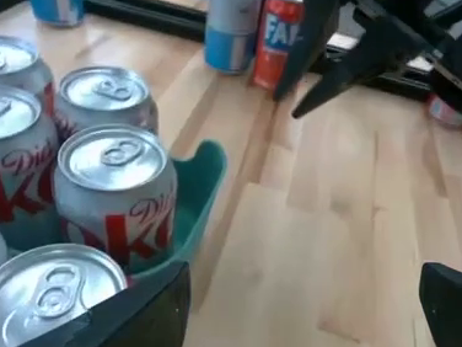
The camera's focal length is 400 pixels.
**A graduated filter darkens the photo progressively toward its bottom edge. Which of the pale can @ <62, 278> or the silver can @ <116, 179> gets darkened more?**
the pale can

**Using a depth slice that isolates whichever of the Diet Coke can @ <105, 96> and the pale can @ <62, 278> is nearer, would the slice exclude the pale can @ <62, 278>?**
no

**If the picture were flipped upside down, would the pale can @ <62, 278> be above the Diet Coke can @ <105, 96>?**
yes

**If you swept your eyes up from the bottom edge of the picture, which of the Diet Coke can @ <105, 96> or the silver can @ <116, 179> would you come to first?**
the silver can

**In a depth map from this camera where larger values mean farther, would the pale can @ <62, 278> have a smaller value than the Diet Coke can @ <105, 96>?**
yes

